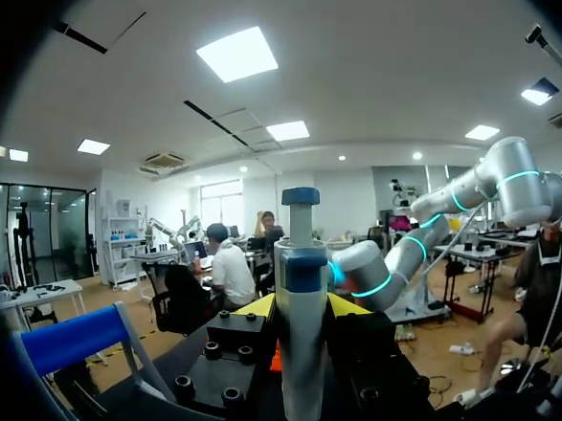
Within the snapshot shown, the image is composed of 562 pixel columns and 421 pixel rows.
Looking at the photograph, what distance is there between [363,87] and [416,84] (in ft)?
2.189

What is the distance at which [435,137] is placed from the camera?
2.919 metres

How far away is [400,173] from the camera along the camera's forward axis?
4856 mm

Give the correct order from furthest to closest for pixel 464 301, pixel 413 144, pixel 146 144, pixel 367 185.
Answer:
pixel 367 185 > pixel 413 144 > pixel 146 144 > pixel 464 301

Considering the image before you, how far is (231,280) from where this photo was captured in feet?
5.940

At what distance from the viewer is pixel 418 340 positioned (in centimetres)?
125.4

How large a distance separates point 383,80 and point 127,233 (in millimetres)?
5420

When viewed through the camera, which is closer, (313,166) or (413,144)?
(413,144)

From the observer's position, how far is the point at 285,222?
17.563 feet

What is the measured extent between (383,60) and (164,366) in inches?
99.92

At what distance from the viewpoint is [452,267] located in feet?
8.477

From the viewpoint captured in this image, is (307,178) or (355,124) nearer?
(355,124)

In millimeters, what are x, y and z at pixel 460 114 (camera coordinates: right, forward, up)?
(2636, 1898, 1524)

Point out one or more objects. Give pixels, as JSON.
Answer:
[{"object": "pipette", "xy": [300, 343]}]

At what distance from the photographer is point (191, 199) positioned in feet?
19.697

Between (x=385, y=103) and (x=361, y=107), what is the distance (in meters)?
0.342

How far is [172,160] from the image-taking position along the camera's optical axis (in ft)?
12.353

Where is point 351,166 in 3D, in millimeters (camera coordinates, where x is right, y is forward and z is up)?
(1831, 5001, 1181)
